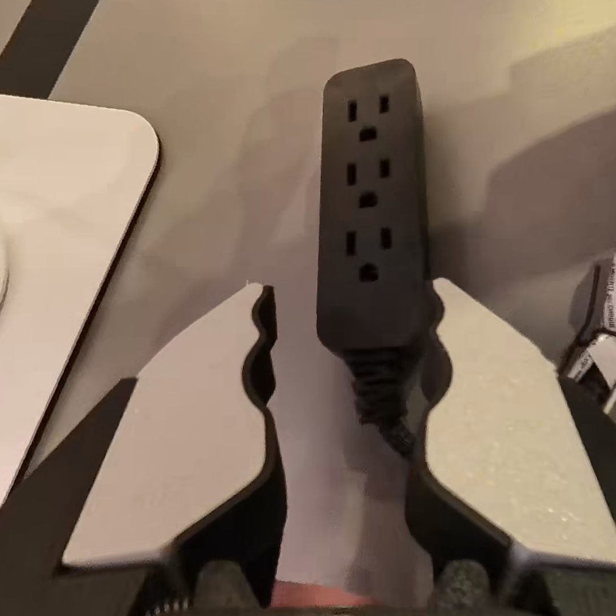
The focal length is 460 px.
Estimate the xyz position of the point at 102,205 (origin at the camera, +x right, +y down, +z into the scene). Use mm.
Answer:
(-94, -46, 227)

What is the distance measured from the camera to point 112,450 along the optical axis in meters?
0.078

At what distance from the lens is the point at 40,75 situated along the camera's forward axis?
0.276m

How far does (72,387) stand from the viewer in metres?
0.203

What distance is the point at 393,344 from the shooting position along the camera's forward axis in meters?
0.148

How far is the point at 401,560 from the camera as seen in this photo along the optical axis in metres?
0.149

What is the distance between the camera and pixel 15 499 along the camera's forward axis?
71mm

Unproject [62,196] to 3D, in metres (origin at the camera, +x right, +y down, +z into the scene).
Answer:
(-0.115, -0.052, 0.235)

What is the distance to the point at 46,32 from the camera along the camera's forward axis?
0.287 metres

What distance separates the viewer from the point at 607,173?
0.576ft

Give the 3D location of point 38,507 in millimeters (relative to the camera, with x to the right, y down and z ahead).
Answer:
(-38, 29, 70)

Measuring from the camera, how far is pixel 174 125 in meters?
0.240
